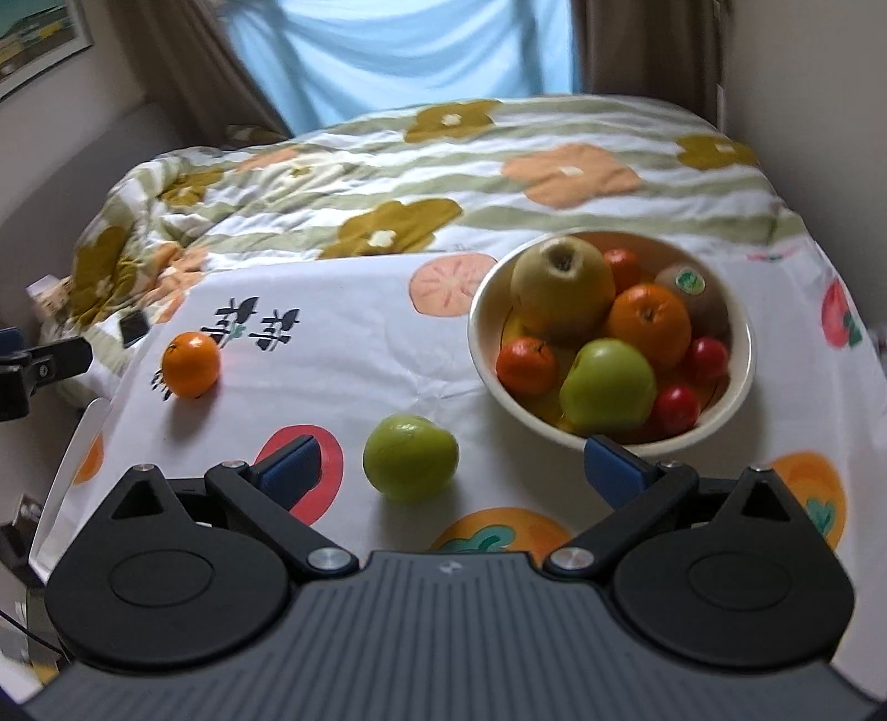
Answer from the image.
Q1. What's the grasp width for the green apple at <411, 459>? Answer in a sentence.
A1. From the image, the width of the green apple at <411, 459> is estimated at 5 cm.

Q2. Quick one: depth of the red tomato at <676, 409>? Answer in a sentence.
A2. From the viewpoint of this photo, the red tomato at <676, 409> is 21 cm away.

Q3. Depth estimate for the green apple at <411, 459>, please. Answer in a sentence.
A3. The depth of the green apple at <411, 459> is 22 cm.

